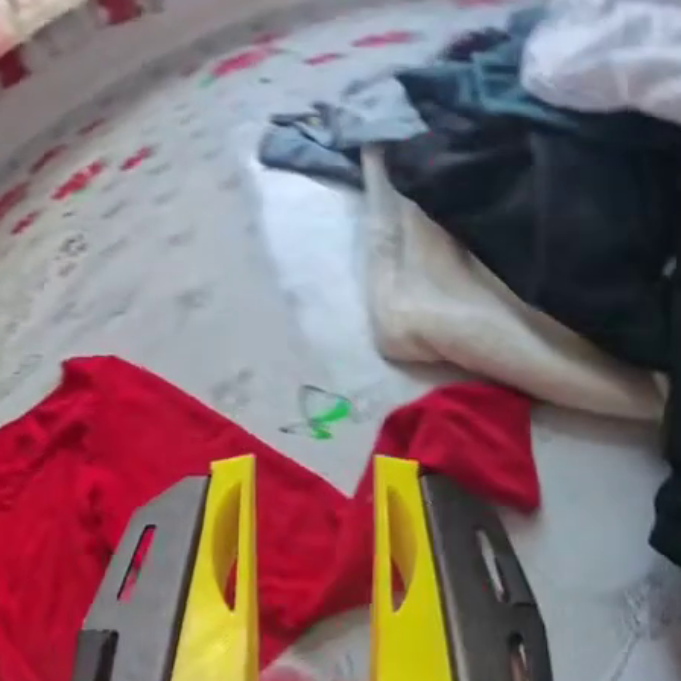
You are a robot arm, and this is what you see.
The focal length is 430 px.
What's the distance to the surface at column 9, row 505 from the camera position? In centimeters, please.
Approx. 35 cm.
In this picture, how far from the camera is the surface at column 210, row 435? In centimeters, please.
Approx. 35 cm.
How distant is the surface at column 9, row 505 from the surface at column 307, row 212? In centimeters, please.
Approx. 48 cm.
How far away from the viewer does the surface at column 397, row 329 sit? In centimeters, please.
Approx. 35 cm.
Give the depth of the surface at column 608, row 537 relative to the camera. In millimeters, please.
Approx. 233 mm.
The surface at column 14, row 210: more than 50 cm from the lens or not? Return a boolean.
True
